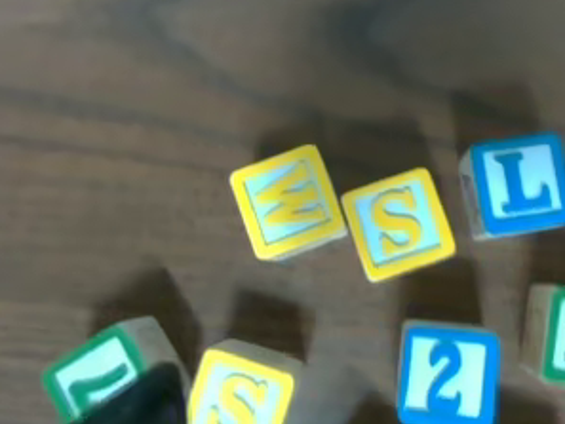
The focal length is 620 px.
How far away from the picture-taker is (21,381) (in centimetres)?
24.1

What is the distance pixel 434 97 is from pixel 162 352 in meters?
0.132

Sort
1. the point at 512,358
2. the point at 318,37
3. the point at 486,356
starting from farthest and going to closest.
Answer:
the point at 318,37, the point at 512,358, the point at 486,356

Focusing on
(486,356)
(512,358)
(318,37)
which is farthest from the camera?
(318,37)

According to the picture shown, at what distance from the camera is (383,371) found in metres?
0.221

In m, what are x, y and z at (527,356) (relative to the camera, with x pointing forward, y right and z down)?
(0.202, 0.083, 0.049)

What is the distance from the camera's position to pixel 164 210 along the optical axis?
0.239 metres

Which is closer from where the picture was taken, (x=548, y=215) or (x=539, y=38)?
(x=548, y=215)

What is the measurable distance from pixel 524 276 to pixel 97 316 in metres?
0.156

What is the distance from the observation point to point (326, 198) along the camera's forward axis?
0.199 meters

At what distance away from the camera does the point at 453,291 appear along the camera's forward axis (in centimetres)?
22.0

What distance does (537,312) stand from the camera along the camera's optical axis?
199 mm

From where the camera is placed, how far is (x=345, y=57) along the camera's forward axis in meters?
0.234

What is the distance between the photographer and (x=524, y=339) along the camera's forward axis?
8.25 inches

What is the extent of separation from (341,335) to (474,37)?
12.4 cm

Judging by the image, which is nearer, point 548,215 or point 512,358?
point 548,215

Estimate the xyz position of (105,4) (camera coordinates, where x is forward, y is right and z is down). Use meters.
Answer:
(0.251, -0.068, -0.082)

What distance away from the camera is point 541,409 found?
0.693 feet

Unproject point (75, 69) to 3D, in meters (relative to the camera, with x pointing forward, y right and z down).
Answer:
(0.250, -0.078, -0.055)

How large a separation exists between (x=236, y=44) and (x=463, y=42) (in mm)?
87

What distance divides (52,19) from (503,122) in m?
0.179

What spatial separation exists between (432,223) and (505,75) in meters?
0.074

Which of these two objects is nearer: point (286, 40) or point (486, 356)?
point (486, 356)
